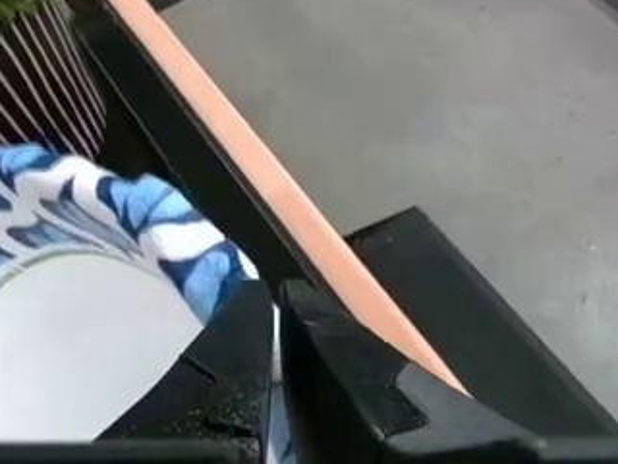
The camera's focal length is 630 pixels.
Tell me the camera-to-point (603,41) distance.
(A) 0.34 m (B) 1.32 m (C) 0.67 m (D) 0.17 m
B
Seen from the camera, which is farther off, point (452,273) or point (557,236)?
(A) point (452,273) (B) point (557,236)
B
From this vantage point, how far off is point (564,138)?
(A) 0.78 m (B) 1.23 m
B
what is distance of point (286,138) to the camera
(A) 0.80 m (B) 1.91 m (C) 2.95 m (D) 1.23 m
D
